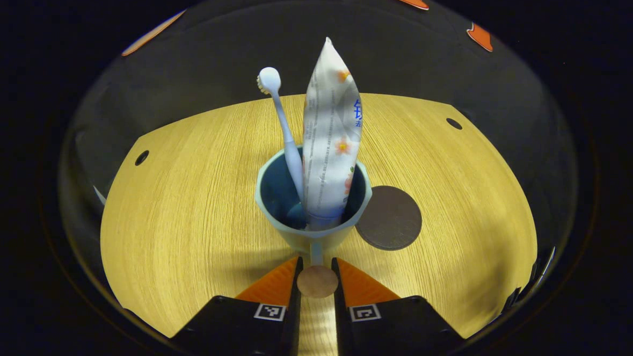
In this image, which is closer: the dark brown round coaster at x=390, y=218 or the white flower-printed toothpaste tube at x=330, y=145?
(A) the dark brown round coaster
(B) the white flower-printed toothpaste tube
(B) the white flower-printed toothpaste tube
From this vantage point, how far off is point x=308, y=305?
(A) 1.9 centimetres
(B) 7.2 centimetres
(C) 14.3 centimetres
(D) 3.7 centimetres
(C) 14.3 centimetres
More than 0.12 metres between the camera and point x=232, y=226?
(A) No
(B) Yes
(B) Yes
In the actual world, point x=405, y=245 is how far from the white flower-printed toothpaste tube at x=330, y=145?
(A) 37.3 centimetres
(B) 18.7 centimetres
(B) 18.7 centimetres
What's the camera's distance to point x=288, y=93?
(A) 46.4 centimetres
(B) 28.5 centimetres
(A) 46.4 centimetres
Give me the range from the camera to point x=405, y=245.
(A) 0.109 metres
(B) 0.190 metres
(B) 0.190 metres
